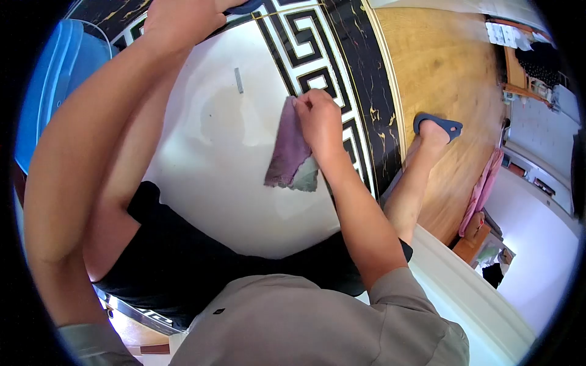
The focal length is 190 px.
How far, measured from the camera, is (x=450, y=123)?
495 millimetres

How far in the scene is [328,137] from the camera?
0.950 feet

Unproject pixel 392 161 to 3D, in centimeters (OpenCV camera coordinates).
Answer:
(28.4, -5.1, 53.2)

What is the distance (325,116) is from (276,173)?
15.7 cm

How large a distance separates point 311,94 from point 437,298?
2.253ft

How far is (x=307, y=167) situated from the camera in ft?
1.32

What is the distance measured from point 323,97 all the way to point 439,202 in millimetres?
1088

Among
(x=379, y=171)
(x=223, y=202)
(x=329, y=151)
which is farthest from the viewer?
(x=379, y=171)

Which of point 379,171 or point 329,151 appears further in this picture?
point 379,171

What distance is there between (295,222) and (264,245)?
9.8 centimetres

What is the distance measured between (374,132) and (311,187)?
8.70 inches

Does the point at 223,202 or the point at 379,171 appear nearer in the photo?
the point at 223,202

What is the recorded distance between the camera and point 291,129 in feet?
1.18

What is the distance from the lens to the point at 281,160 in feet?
1.23

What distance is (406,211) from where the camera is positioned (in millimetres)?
465

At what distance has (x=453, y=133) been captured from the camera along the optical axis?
1.622 feet

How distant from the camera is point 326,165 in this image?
0.30 metres

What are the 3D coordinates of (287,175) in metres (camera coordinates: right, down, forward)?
(-0.026, -0.005, 0.389)

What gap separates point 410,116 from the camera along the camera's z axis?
508 mm

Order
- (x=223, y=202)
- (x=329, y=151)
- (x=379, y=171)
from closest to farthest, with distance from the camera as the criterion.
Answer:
(x=329, y=151), (x=223, y=202), (x=379, y=171)

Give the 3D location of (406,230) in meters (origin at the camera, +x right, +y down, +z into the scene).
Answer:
(0.306, 0.152, 0.465)

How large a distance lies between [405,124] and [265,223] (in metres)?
0.51
